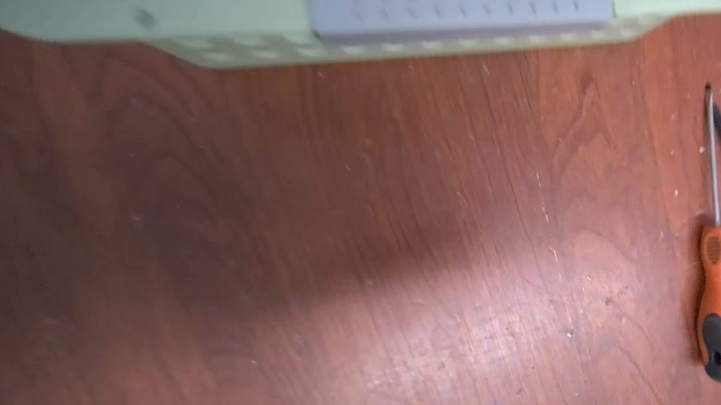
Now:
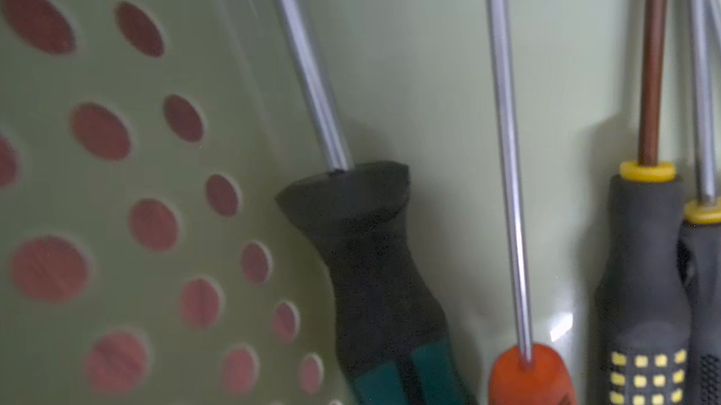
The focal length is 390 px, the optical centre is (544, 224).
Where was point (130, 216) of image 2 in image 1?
out of view
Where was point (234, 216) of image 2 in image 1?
out of view
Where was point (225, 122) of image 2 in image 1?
out of view
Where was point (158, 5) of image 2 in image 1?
out of view
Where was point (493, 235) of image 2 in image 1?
out of view
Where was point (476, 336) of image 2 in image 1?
out of view
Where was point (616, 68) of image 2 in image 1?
out of view
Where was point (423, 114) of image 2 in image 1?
out of view
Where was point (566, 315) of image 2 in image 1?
out of view
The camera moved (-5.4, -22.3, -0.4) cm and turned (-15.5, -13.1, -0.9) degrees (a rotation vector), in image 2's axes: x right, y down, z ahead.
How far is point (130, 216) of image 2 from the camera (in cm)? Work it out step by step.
Same point in image 1: out of view, so can't triangulate
Depth: about 6.6 cm
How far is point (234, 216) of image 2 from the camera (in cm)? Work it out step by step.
Same point in image 1: out of view, so can't triangulate
Depth: about 8.6 cm
